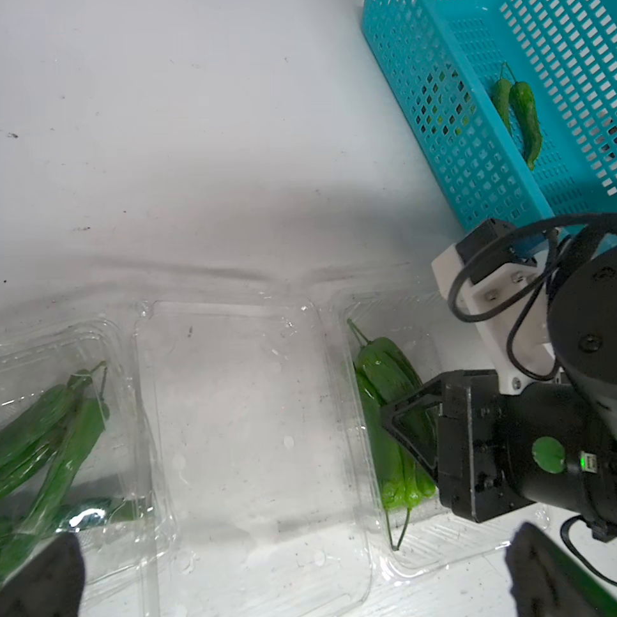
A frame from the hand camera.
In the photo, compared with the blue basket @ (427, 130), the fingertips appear lower.
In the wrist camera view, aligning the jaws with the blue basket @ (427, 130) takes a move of 131 mm to the right and 45 mm up.
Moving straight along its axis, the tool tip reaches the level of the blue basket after 370 mm.
